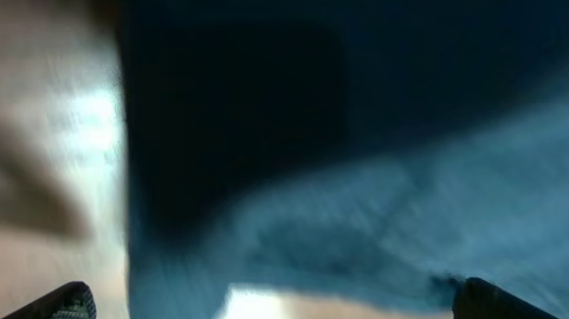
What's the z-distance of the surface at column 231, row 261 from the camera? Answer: 13.2 centimeters
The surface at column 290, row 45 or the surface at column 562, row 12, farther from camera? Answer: the surface at column 562, row 12
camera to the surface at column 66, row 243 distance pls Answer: 10.5 centimeters
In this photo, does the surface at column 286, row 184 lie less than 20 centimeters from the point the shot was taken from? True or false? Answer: true
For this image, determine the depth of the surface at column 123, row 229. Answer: 10.8 centimeters
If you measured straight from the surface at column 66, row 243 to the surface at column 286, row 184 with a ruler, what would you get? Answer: 6.5 centimeters
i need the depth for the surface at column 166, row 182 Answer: 10.4 centimeters
